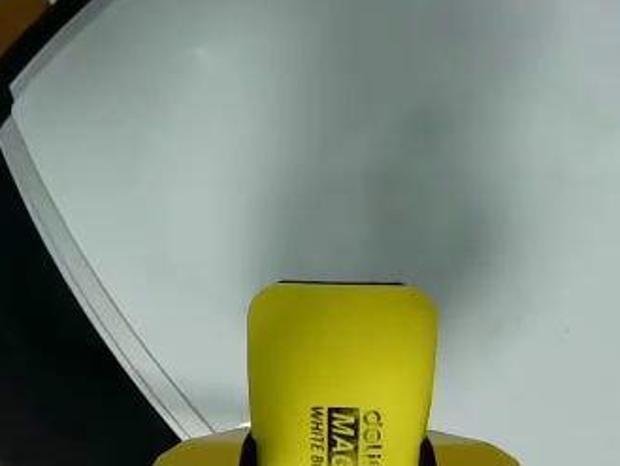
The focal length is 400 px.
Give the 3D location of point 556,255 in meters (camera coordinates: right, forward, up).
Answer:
(0.114, 0.159, -0.009)

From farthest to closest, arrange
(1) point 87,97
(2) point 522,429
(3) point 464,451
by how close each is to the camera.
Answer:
(1) point 87,97 > (2) point 522,429 > (3) point 464,451

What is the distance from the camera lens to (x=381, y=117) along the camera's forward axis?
16.9 cm

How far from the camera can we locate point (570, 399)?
0.504 ft

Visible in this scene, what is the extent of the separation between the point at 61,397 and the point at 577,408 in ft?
0.901

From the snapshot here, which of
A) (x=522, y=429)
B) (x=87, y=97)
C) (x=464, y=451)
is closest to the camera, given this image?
(x=464, y=451)

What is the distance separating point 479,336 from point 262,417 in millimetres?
113

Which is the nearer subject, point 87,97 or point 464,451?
point 464,451

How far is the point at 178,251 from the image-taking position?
0.173 meters

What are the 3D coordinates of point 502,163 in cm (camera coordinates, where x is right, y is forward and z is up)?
(8.6, 16.3, 3.3)

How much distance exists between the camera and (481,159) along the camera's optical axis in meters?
0.164

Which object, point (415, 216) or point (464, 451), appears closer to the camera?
point (464, 451)

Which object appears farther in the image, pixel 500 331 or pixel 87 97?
pixel 87 97

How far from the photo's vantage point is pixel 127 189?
17.6 centimetres

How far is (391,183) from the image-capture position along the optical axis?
0.547 ft

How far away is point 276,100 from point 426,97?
68 millimetres

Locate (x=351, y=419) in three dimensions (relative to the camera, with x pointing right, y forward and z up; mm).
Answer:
(10, 91, -46)

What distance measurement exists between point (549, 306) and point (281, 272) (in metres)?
0.124

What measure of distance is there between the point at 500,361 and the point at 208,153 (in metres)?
0.162

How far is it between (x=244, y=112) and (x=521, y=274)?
145 mm

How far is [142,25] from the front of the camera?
18.2cm

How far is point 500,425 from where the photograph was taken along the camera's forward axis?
0.156 m

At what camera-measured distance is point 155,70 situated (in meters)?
0.179
